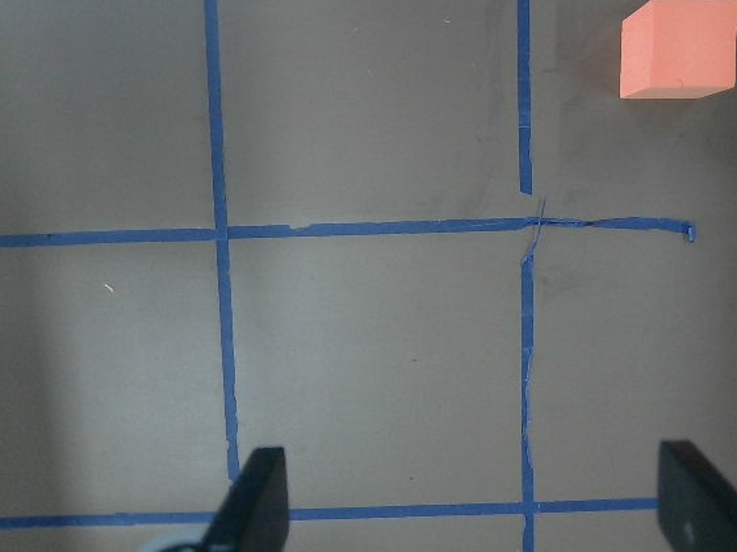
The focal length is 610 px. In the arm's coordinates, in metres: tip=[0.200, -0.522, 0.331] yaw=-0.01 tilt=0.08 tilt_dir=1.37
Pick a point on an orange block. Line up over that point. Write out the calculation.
Orange block: pixel (678, 40)
Spot straight below the gripper: (436, 299)
Gap right in the image ≈ 0.167 m
Gap up in the image ≈ 0.183 m
Image right, in the arm's axes = (cos(yaw), sin(yaw)) = (cos(-0.01), sin(-0.01)) = (1.000, -0.010)
Image up, in the arm's axes = (-sin(yaw), cos(yaw)) = (0.010, 1.000)
Move = gap right × image right + gap up × image up = 0.167 × (1.000, -0.010) + 0.183 × (0.010, 1.000) = (0.169, 0.181) m
Target = tip + move = (0.200, -0.522) + (0.169, 0.181) = (0.369, -0.341) m
Length of the move = √(0.169² + 0.181²) = 0.248 m
Lined up to begin with (within 0.02 m)? 0.248 ≥ 0.02, so no
